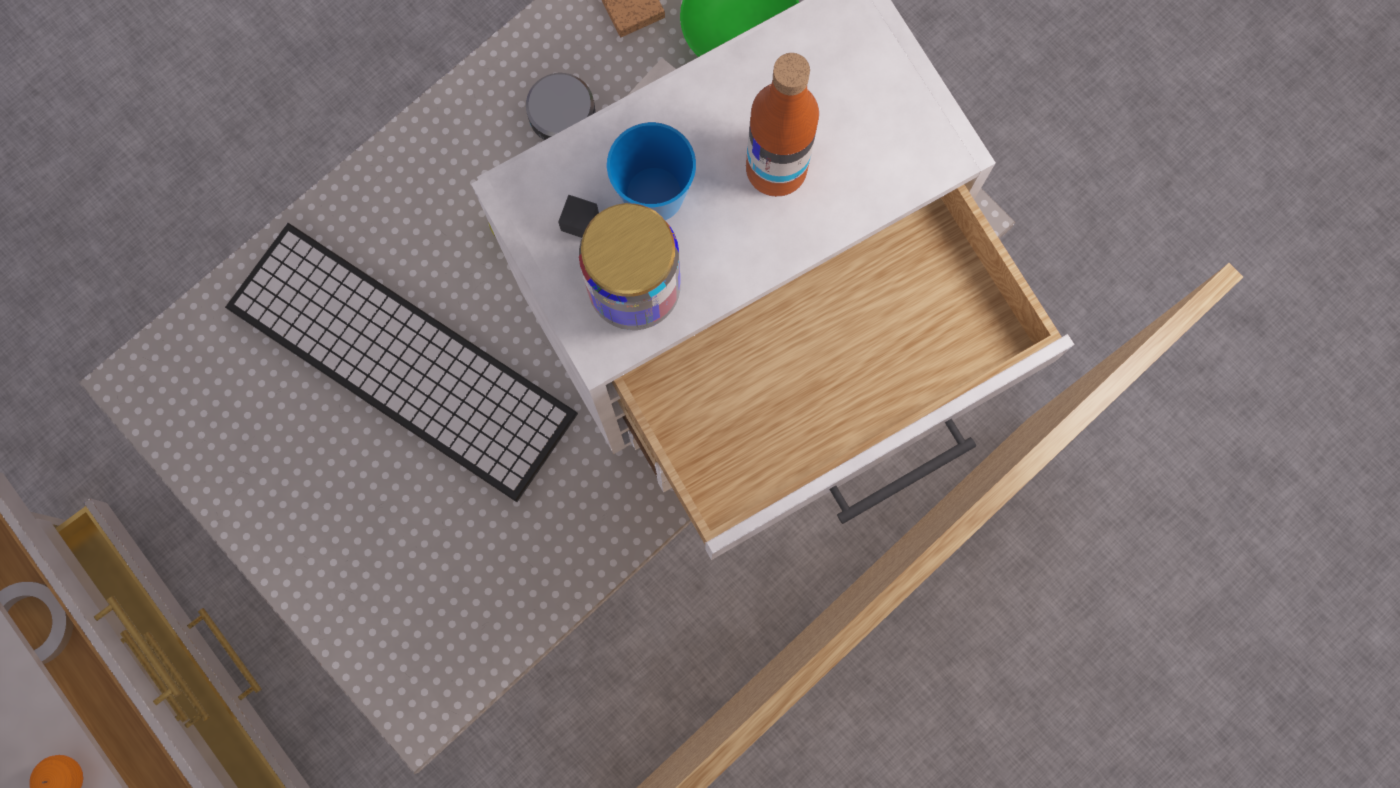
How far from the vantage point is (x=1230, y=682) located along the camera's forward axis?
231.4 centimetres

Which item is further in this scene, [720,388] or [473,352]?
[473,352]

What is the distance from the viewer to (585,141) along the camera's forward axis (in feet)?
4.633

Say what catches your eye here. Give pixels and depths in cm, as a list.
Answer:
- can (558, 103): 181.0 cm
- cube (577, 215): 136.8 cm

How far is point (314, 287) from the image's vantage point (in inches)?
70.22

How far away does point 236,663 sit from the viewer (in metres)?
2.260

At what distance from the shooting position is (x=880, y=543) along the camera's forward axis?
235.4 centimetres

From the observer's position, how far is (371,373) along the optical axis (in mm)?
1763

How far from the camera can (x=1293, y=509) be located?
2366mm

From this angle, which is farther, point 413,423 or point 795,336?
point 413,423

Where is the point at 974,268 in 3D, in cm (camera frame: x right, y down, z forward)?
(28.0, -12.8, 148.6)

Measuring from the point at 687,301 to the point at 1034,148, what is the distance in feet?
4.220

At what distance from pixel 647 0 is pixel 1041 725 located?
1.271 metres

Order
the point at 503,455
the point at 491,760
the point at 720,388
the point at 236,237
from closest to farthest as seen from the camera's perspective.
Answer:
1. the point at 720,388
2. the point at 503,455
3. the point at 491,760
4. the point at 236,237

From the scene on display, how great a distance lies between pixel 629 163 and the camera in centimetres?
137.4

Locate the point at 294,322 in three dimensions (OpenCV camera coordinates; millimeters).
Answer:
(-495, -87, 1778)

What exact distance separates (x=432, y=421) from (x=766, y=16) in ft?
2.187

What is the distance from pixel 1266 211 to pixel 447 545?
1.529 m
